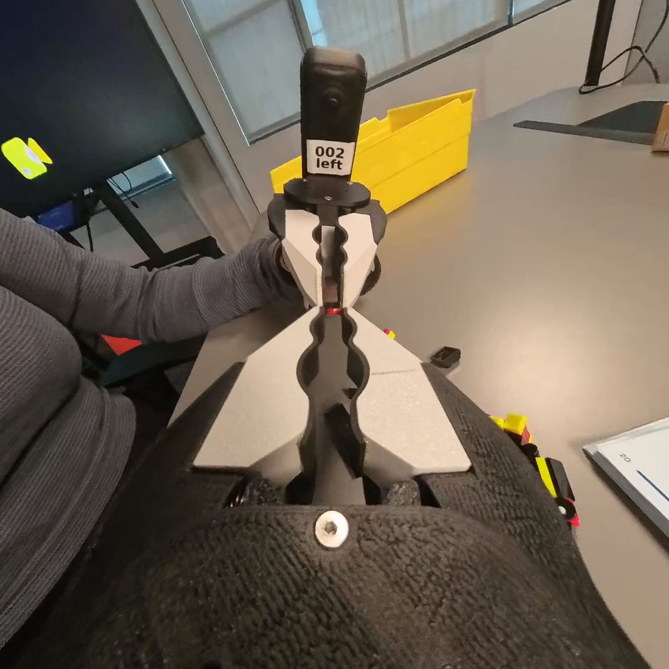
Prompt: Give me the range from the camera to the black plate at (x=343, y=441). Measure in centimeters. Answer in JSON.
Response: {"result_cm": 19.0}

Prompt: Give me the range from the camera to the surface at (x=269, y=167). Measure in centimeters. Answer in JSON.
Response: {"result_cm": 258.3}

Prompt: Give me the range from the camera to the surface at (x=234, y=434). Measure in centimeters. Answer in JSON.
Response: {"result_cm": 7.2}

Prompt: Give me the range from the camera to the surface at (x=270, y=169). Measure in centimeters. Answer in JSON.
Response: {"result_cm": 258.9}

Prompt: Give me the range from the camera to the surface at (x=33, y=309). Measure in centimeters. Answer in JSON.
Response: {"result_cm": 26.7}

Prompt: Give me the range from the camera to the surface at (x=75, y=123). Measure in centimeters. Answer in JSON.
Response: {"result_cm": 115.7}

